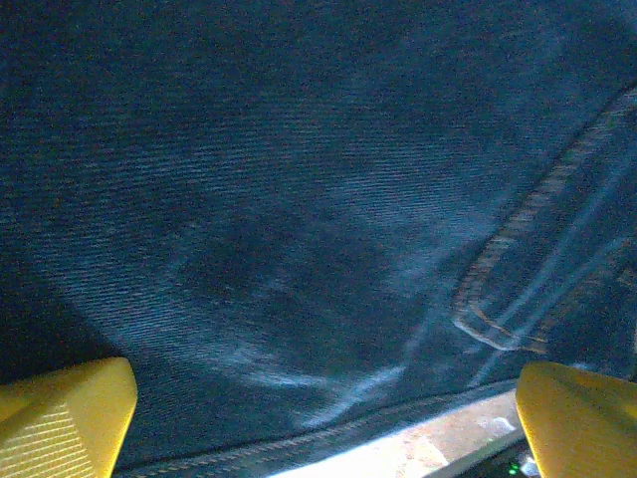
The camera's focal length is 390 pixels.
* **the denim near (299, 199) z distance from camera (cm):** 9.5
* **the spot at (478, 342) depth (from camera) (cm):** 18.9
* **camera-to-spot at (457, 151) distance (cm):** 11.5
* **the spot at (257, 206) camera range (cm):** 9.1
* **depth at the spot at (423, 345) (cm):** 16.3
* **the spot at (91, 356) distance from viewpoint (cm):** 9.0
